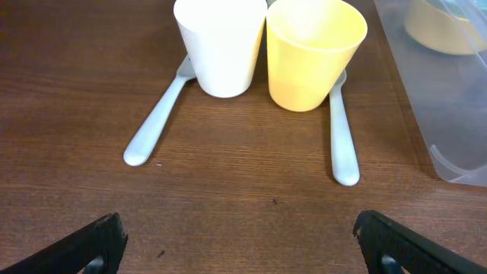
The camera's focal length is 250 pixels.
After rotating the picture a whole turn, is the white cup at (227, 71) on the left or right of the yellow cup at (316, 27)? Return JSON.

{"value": "left"}

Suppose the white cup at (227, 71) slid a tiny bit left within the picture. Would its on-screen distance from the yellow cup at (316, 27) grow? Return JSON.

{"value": "yes"}

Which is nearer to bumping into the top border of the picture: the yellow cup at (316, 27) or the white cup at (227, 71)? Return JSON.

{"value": "the yellow cup"}

